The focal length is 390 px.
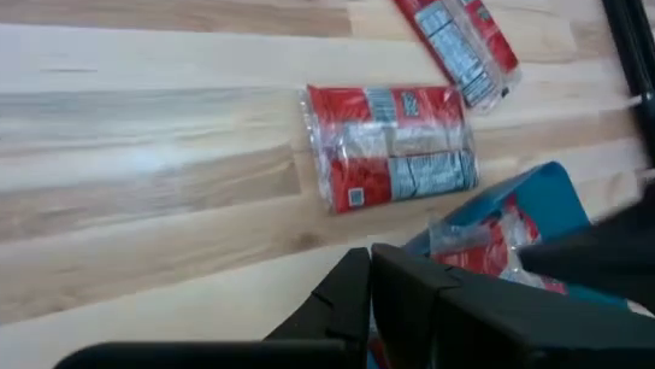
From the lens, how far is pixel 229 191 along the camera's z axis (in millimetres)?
250

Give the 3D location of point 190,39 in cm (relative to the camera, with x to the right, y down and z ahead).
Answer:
(-9.1, -9.6, 26.1)

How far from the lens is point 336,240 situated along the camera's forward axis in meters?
0.28

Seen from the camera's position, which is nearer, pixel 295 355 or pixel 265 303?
pixel 295 355

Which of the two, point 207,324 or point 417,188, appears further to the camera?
point 417,188

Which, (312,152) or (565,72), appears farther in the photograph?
(565,72)

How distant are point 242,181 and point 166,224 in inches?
2.14

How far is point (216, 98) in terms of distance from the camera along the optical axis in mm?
260

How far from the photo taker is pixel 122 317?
206 millimetres

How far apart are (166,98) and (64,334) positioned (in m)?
0.14

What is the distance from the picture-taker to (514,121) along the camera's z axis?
43.3 cm

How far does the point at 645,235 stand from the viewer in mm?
164

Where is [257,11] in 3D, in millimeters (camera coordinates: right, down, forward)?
(-52, -127, 290)

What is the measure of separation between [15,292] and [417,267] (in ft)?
0.67

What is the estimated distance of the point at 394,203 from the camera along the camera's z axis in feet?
1.04

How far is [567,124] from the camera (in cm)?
48.1

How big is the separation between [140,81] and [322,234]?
152 millimetres

